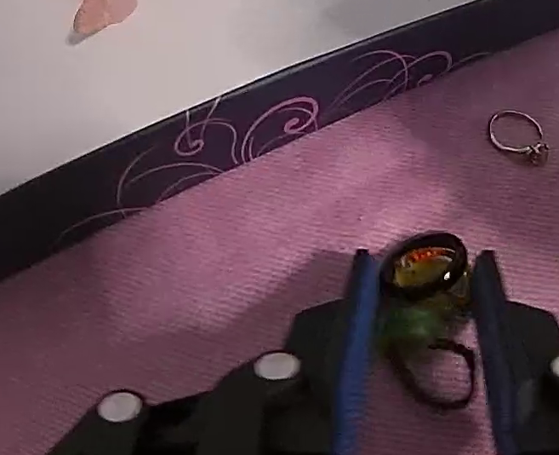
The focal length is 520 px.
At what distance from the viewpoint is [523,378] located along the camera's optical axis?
2.95 inches

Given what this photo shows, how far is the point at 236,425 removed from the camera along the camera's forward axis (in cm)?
7.5

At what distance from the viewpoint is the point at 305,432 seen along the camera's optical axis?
0.252 feet

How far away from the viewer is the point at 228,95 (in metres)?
0.123

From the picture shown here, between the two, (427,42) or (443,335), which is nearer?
(443,335)

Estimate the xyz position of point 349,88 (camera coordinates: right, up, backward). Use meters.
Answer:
(0.019, 0.039, -0.142)

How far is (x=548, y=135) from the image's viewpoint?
0.148 metres

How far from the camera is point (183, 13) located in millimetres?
181

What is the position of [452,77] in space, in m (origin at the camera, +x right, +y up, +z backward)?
(0.057, 0.049, -0.161)

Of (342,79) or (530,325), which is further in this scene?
(342,79)

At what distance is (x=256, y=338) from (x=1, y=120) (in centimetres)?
11.5

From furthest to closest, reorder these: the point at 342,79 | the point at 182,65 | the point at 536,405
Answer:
the point at 182,65 > the point at 342,79 > the point at 536,405

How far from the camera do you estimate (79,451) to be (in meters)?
0.071

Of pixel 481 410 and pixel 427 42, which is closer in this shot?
pixel 481 410

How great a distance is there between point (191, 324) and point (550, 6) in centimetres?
15.7

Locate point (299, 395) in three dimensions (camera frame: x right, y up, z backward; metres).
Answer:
(0.002, -0.027, -0.083)

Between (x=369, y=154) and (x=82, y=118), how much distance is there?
93 millimetres

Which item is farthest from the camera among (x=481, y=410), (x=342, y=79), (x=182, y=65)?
(x=182, y=65)

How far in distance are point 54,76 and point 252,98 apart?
0.089 metres

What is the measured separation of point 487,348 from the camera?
0.087 metres

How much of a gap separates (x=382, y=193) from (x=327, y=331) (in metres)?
0.057

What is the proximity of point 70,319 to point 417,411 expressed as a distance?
90 millimetres

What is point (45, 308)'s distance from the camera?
0.133m
